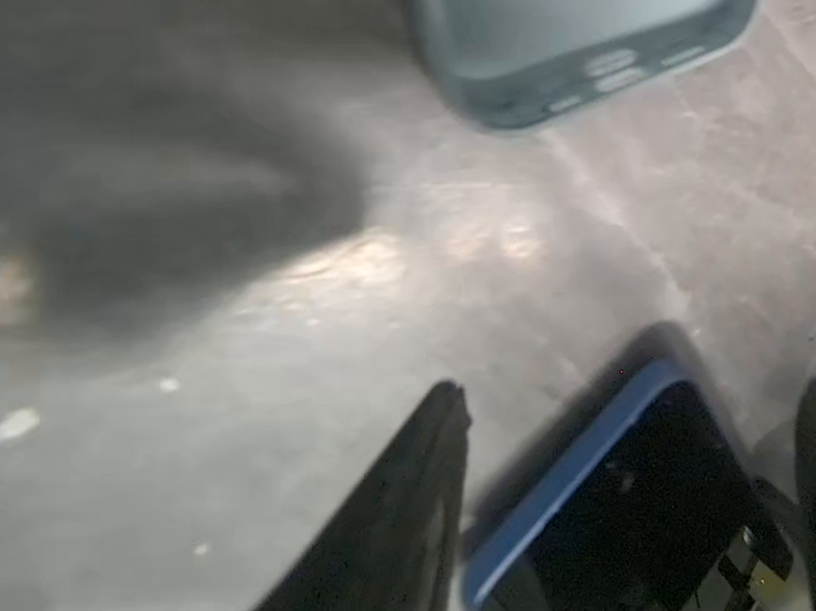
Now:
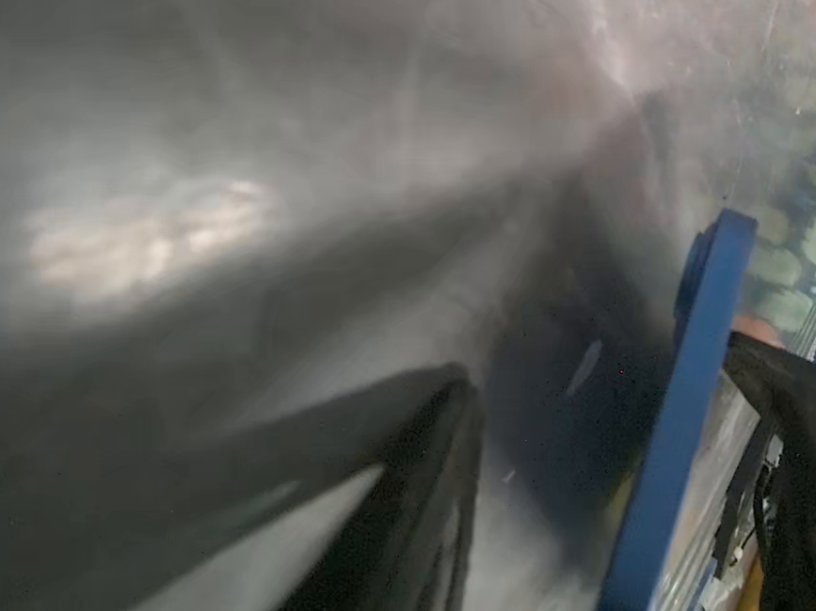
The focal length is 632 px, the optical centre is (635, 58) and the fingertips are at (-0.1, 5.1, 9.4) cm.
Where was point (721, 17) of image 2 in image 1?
[767, 171]
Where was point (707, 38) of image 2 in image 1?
[745, 189]
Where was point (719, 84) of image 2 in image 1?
[777, 230]
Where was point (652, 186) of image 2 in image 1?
[678, 312]
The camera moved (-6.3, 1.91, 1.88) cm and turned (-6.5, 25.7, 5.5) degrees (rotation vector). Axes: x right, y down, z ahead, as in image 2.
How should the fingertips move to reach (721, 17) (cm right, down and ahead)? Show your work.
In image 1: (767, 171)
Lens distortion: small
With the camera's turn undone = (767, 171) rotated by (6.5, -25.7, -5.5) degrees = (486, 98)
Parallax in x = 486 − 721 = -235 px
Pixels from centre = 486 − 635 = -149 px
Depth = (focal length × move right − pixels from centre × move ahead) ÷ parallax = (632 × (-6.3) − (-149) × 1.88) ÷ (-235) = (-3981.6 − (-280.12)) ÷ (-235) = -3701.48 ÷ (-235) = 15.8 cm
Right of the camera = (x − centre x) × depth ÷ focal length = (721 − 635) × 15.8 ÷ 632 = 2.1 cm
Down from the camera = (y − centre y) × depth ÷ focal length = (17 − 58) × 15.8 ÷ 632 = -1.0 cm
Offset = (right, down, depth) − fingertips = (2.1, -1.0, 15.8) − (-0.1, 5.1, 9.4) = (2.2, -6.1, 6.4) cm
Between the fingers? no
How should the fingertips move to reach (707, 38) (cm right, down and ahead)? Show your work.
In image 1: (745, 189)
Lens distortion: small
With the camera's turn undone = (745, 189) rotated by (6.5, -25.7, -5.5) degrees = (465, 119)
Parallax in x = 465 − 707 = -242 px
Pixels from centre = 465 − 635 = -170 px
Depth = (focal length × move right − pixels from centre × move ahead) ÷ parallax = (632 × (-6.3) − (-170) × 1.88) ÷ (-242) = (-3981.6 − (-319.6)) ÷ (-242) = -3662 ÷ (-242) = 15.1 cm
Right of the camera = (x − centre x) × depth ÷ focal length = (707 − 635) × 15.1 ÷ 632 = 1.7 cm
Down from the camera = (y − centre y) × depth ÷ focal length = (38 − 58) × 15.1 ÷ 632 = -0.5 cm
Offset = (right, down, depth) − fingertips = (1.7, -0.5, 15.1) − (-0.1, 5.1, 9.4) = (1.8, -5.6, 5.7) cm
Between the fingers? no
